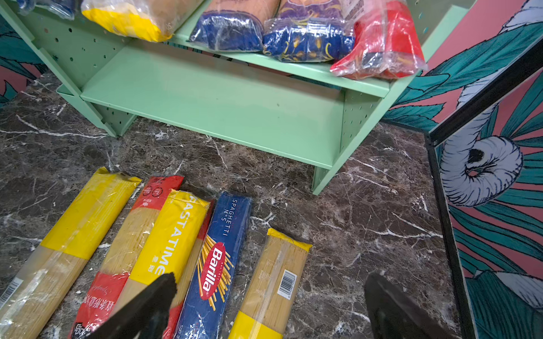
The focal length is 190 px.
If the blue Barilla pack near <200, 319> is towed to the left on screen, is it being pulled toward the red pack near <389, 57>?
No
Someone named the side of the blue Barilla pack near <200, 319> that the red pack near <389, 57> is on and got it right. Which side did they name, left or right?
Right
